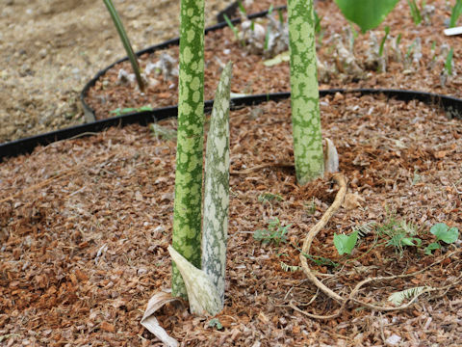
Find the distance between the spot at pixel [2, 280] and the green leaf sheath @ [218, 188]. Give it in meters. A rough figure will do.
0.5 m
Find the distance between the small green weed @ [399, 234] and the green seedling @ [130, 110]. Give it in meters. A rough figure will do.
0.9 m
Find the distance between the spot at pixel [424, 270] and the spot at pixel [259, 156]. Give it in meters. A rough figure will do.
0.5 m
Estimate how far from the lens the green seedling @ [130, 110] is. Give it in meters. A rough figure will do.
1.9 m
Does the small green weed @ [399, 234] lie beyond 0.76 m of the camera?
Yes
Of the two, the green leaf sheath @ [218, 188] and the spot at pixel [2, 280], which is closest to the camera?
The green leaf sheath @ [218, 188]
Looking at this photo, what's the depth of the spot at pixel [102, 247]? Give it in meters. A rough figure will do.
1.4 m
